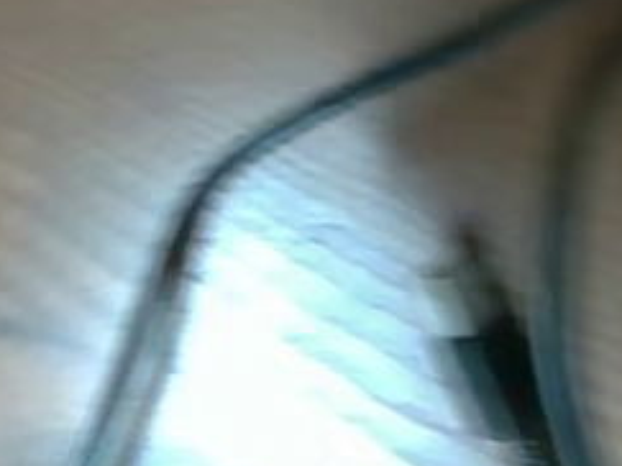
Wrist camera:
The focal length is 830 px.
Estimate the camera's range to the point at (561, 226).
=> 15.7 cm
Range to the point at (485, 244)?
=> 16.2 cm
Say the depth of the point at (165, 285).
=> 18.2 cm
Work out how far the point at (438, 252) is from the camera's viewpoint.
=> 16.4 cm
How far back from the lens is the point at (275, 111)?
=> 16.8 cm
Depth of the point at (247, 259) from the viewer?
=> 17.6 cm
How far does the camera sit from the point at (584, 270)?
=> 15.8 cm
